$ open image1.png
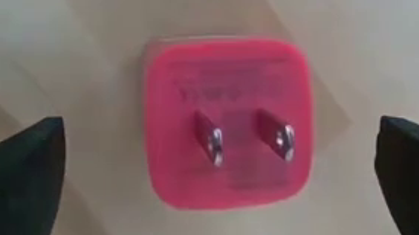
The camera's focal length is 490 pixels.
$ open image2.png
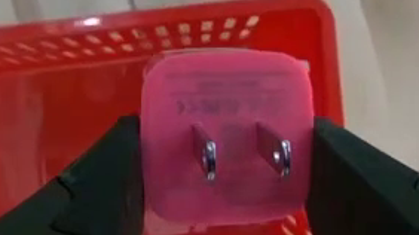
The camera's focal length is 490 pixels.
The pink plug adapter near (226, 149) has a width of 3.4 centimetres.
